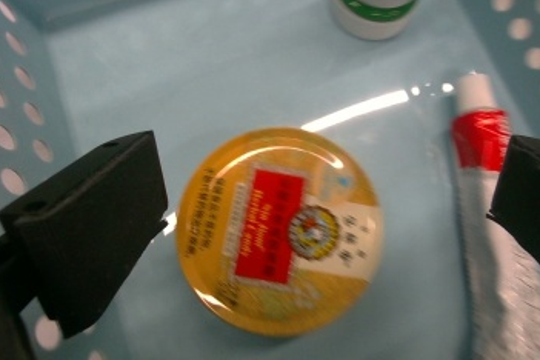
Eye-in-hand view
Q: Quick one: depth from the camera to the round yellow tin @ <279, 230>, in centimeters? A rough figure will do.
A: 11 centimeters or so.
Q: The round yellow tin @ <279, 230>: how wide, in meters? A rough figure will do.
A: Around 0.07 meters across.
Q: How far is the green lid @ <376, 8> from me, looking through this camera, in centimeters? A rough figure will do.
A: Looks like 14 centimeters.
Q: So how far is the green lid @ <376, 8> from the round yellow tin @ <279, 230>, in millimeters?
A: Looks like 100 millimeters.
